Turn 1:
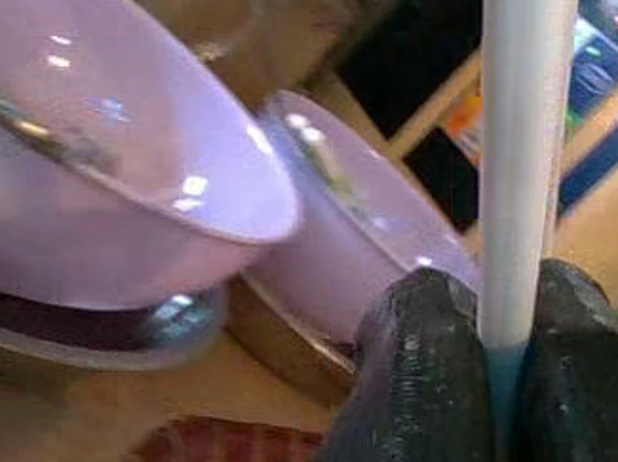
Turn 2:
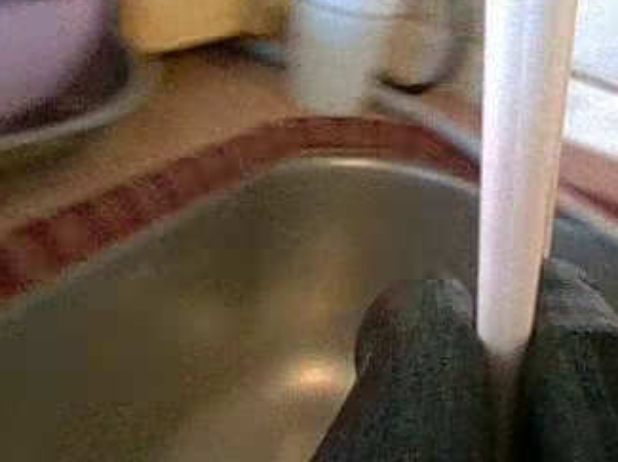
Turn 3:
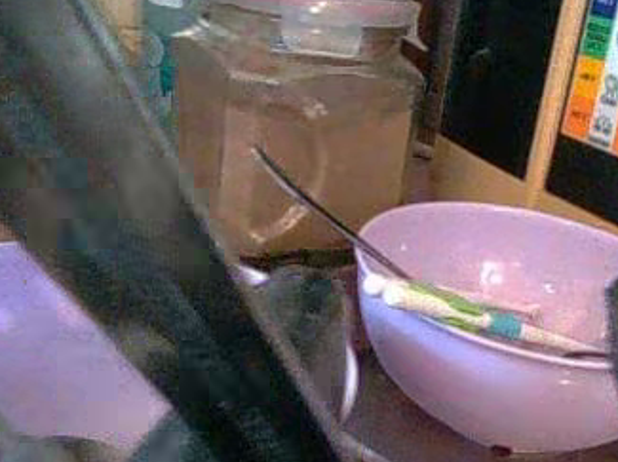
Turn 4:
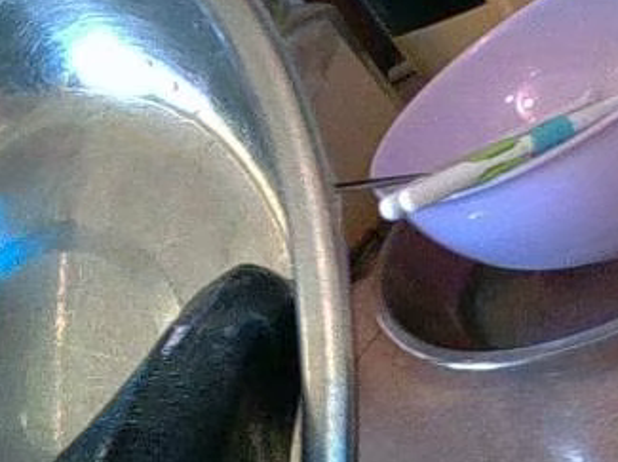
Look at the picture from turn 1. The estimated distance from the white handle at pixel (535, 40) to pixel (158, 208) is 4.8 inches.
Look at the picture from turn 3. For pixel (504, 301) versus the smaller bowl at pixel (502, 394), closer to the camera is the smaller bowl at pixel (502, 394).
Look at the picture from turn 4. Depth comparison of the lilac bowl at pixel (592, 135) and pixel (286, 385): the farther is the lilac bowl at pixel (592, 135).
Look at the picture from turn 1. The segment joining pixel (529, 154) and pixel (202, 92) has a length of 9.4 inches.
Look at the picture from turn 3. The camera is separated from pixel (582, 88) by 14.1 inches.
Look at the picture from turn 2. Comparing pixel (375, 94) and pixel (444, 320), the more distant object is pixel (375, 94).
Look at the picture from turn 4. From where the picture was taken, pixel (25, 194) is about 6.6 inches away.
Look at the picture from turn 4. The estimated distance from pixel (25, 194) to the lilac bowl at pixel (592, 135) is 5.2 inches.
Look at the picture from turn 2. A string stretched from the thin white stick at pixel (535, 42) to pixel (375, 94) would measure 13.4 inches.
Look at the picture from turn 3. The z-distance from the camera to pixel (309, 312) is 3.7 inches.
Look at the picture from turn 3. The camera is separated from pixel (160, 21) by 23.4 inches.
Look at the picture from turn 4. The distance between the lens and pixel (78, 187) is 6.3 inches.
